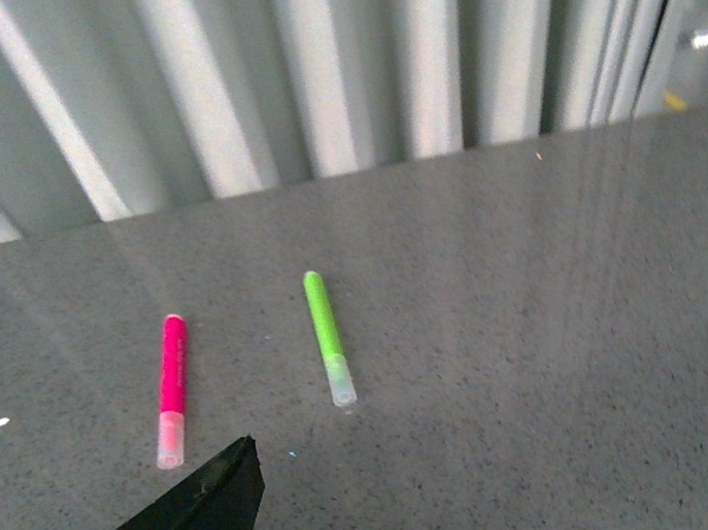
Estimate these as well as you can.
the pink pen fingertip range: 34.3 centimeters
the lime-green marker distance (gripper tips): 35.8 centimeters
